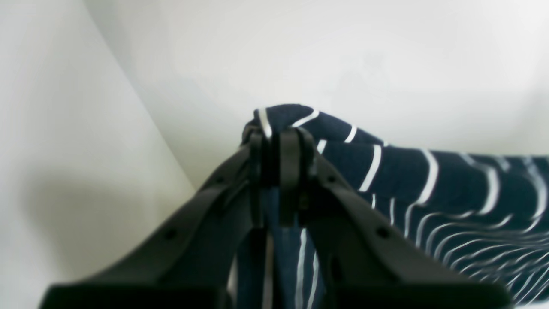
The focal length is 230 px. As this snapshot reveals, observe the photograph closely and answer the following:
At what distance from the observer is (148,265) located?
0.05 meters

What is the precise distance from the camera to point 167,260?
5.3cm
